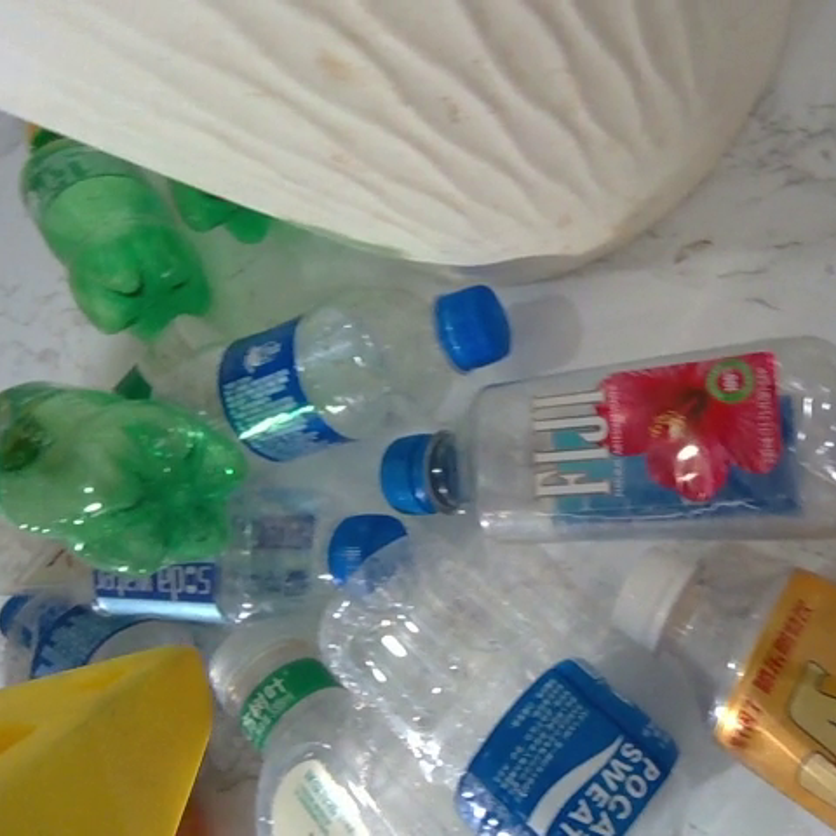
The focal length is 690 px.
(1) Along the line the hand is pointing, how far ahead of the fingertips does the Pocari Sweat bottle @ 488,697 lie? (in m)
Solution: Around 0.103 metres forward.
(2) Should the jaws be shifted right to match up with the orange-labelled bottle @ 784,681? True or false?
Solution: true
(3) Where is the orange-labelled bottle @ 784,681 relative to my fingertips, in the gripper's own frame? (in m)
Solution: It's 0.066 metres to the right, 0.061 metres down and 0.062 metres forward in the gripper's frame.
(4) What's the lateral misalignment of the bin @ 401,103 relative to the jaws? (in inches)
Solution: Best guess: 1.1 inches to the left.
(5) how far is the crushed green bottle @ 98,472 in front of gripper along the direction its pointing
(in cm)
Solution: That'd be 12.6 centimetres.
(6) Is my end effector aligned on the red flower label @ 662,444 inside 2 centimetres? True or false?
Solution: false
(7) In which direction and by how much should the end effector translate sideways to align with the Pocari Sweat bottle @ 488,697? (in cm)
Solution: Just about 1.3 centimetres to the left.
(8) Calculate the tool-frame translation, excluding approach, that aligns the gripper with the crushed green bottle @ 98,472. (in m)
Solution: In gripper coordinates, pointing the fingers straight at the crushed green bottle @ 98,472 calls for a shift of 0.142 metres to the left and 0.037 metres down.
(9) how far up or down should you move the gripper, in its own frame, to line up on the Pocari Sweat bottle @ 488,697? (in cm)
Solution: The up/down move of the end effector in its own frame that lines it up with the Pocari Sweat bottle @ 488,697 is 11.0 centimetres down.
